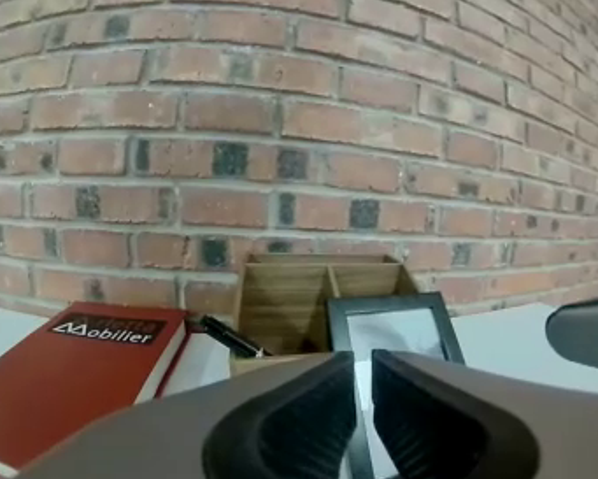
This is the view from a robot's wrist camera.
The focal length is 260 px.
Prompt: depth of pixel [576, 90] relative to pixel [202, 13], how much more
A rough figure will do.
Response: 52 millimetres

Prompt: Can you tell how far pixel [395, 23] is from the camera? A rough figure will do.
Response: 296 millimetres

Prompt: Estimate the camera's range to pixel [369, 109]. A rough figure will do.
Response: 321 millimetres

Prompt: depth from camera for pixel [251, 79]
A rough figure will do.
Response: 304 millimetres

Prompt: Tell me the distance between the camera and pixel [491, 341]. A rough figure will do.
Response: 315 millimetres

